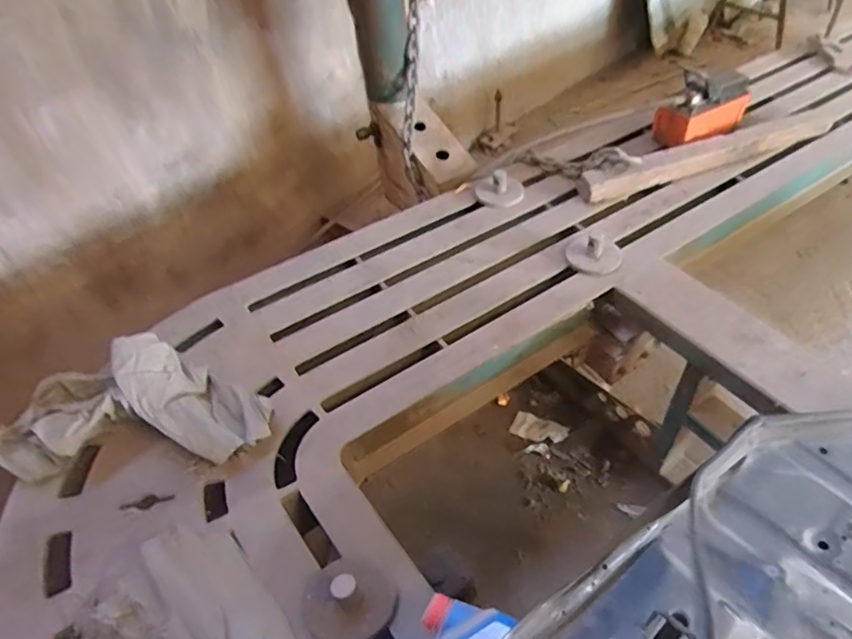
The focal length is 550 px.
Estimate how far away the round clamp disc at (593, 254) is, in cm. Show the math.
Edge pixels: (564, 254), (622, 254)
Actual size: about 13.8 cm
Size in pixels = 622 - 564 = 58 px
Distance from the camera = focal length * actual size / size in pixels = 550 * 13.8 / 58 = 130.9 cm
